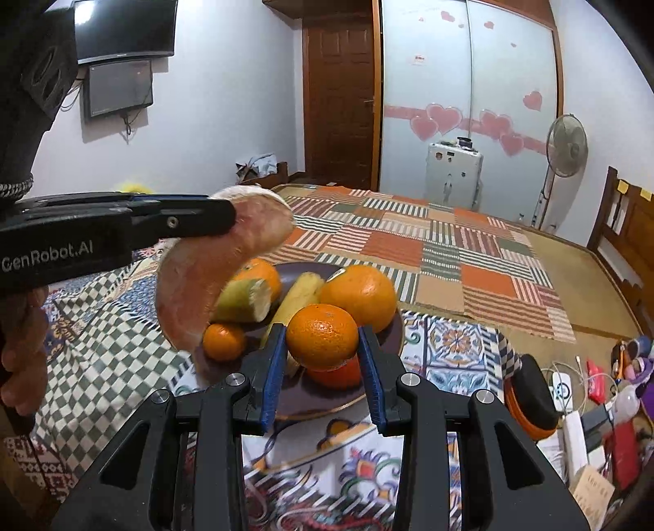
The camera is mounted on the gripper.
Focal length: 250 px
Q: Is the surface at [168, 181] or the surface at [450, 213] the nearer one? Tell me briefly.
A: Should be the surface at [450, 213].
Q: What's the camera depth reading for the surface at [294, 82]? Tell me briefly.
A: 220.0 cm or so.
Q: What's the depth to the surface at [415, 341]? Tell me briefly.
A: 23.0 cm.
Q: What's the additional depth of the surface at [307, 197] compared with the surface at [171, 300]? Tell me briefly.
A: Roughly 105.1 cm.
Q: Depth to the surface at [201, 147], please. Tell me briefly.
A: About 142.4 cm.
